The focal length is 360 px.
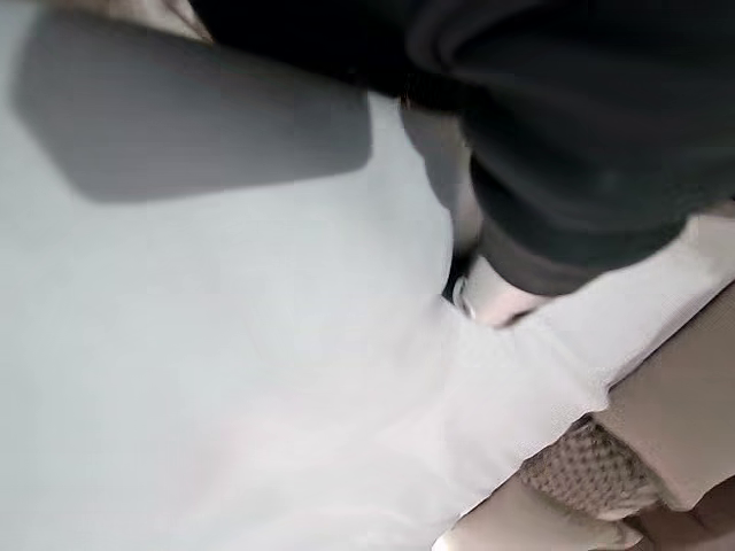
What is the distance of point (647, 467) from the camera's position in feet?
2.645

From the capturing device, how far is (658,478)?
799mm

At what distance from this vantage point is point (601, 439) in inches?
32.98

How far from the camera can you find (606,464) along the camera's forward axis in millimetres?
842
